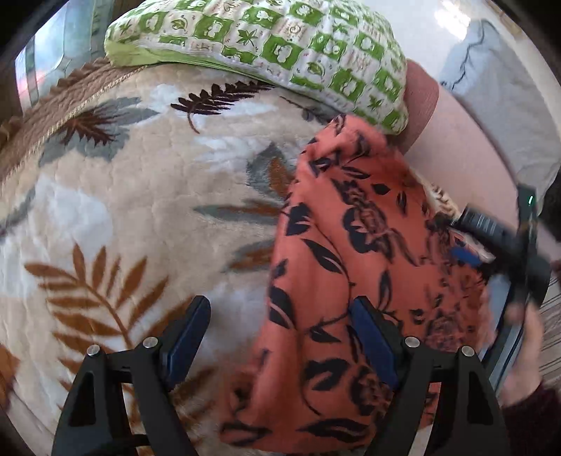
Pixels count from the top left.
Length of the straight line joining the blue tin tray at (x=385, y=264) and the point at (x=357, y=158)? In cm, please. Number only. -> no blue tin tray in this image
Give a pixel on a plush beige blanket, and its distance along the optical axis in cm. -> (x=140, y=182), 13.9 centimetres
